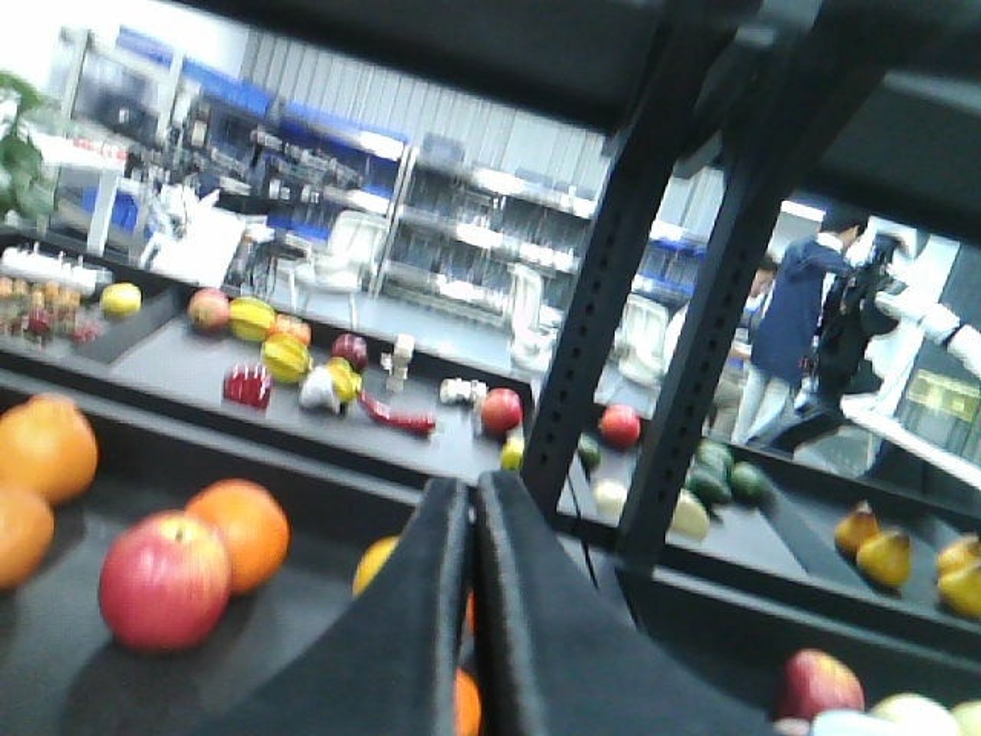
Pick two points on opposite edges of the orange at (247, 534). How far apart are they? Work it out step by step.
Physical span ≈ 9.8 cm
Endpoints: (218, 482), (271, 575)
Span in the image = √((271 − 218)² + (575 − 482)²) = 107 px
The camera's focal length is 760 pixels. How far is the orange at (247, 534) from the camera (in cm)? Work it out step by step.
Distance from the camera = focal length × physical span ÷ span in the image = 760 × 9.8 ÷ 107 = 69.6 cm
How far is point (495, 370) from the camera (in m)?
1.568
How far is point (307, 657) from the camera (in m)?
0.071
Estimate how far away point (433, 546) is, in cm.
9.3
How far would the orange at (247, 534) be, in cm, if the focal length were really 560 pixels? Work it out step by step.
Distance from the camera = focal length × physical span ÷ span in the image = 560 × 9.8 ÷ 107 = 51.3 cm
